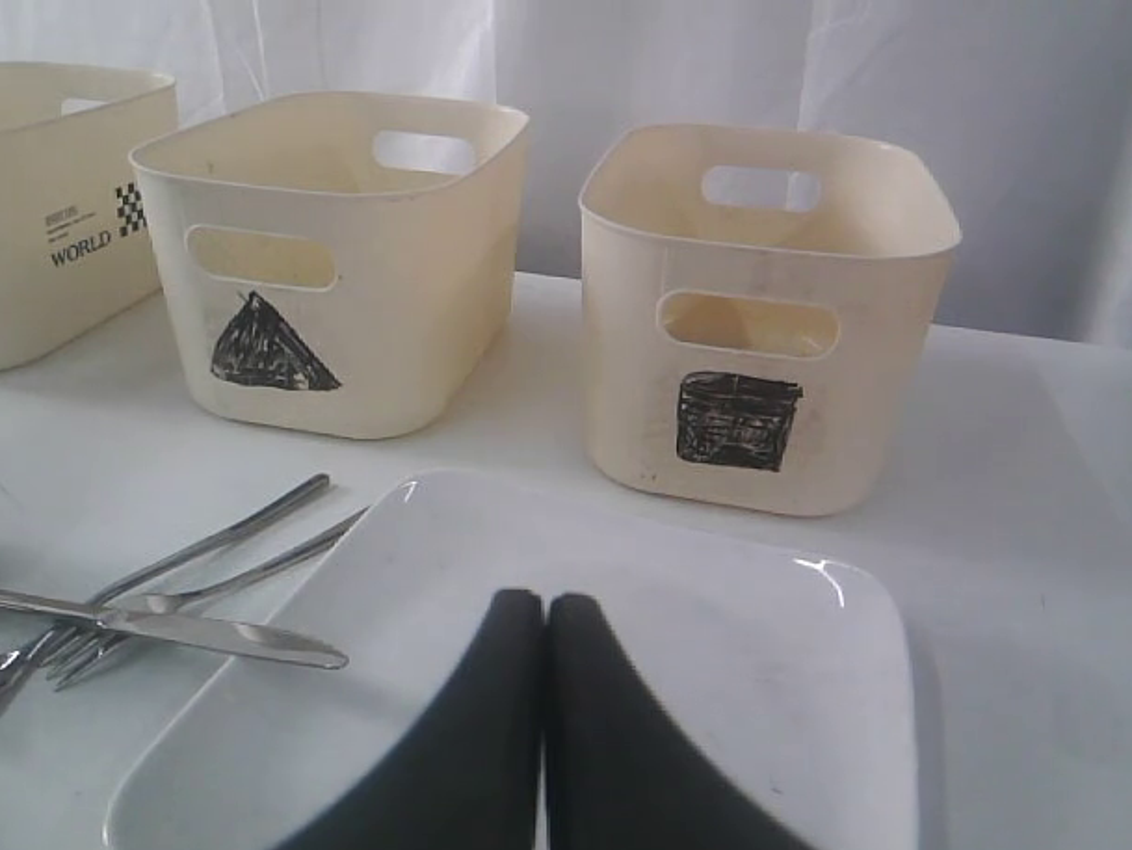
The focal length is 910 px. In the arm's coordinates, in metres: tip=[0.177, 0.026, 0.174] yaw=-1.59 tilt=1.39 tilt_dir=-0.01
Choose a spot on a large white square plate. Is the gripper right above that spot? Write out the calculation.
Large white square plate: at (770, 707)
Where the gripper would land: below the picture
Gap right in the picture: about 0.085 m
Gap up in the picture: about 0.152 m
Picture right, in the arm's axes = (cos(yaw), sin(yaw)) = (cos(-1.59), sin(-1.59)) = (-0.019, -1.000)
Picture up, in the arm's axes = (-sin(yaw), cos(yaw)) = (1.000, -0.019)
Move = gap right * picture right + gap up * picture up = 0.085 * (-0.019, -1.000) + 0.152 * (1.000, -0.019) = (0.150, -0.088) m
Goal = tip + move = (0.177, 0.026) + (0.150, -0.088) = (0.327, -0.062) m
Length of the move = sqrt(0.150^2 + (-0.088)^2) = 0.174 m
Lined up (within 0.02 m)? 0.174 >= 0.02, so no
